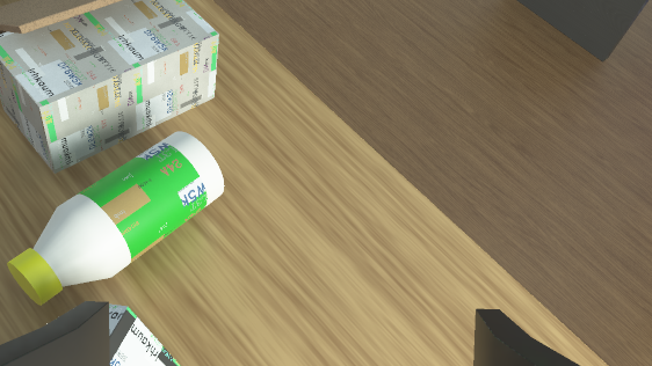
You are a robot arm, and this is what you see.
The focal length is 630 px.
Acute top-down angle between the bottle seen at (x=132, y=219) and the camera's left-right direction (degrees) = 50 deg
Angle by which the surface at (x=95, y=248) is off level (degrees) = 50 deg
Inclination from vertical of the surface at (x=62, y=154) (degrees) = 0 deg
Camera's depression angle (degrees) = 51 deg
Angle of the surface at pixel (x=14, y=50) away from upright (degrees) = 90 deg
